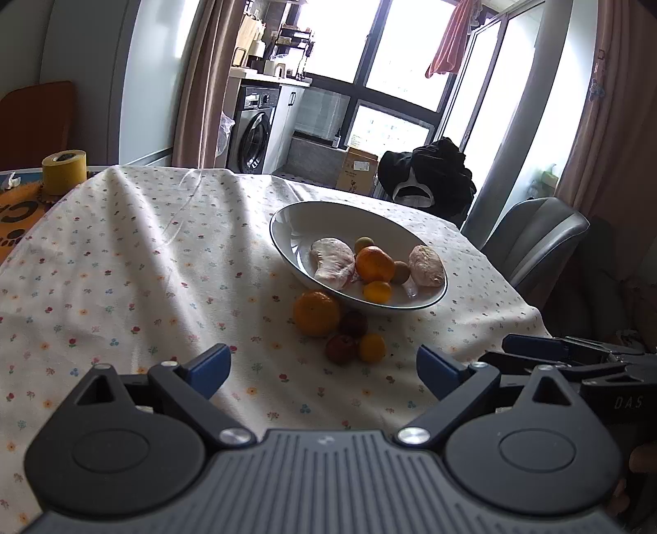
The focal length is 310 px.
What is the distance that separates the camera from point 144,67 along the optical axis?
67.3cm

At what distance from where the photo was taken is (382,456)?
2.01 inches

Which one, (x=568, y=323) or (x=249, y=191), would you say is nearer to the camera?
(x=249, y=191)

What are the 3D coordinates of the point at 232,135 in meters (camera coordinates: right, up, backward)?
(-0.517, 0.780, -1.544)

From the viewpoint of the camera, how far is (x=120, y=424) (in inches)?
2.11

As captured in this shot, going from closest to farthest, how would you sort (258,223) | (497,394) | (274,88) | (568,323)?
(497,394), (258,223), (568,323), (274,88)

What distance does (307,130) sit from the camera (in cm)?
277.3

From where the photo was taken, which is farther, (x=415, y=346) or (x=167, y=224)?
(x=167, y=224)

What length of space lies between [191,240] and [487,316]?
374 mm

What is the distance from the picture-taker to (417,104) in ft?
7.96

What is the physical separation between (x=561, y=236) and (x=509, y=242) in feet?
1.21

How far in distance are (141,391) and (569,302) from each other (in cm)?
157.3

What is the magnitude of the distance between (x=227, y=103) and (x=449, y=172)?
1.16 metres

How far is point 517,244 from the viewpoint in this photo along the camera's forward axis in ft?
3.67

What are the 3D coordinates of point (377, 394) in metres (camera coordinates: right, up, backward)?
(0.043, -0.095, -0.225)

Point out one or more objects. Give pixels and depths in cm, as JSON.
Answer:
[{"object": "white bowl", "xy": [288, 222], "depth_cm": 35.3}]

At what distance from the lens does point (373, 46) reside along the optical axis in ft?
7.18

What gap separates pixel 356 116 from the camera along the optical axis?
103.81 inches
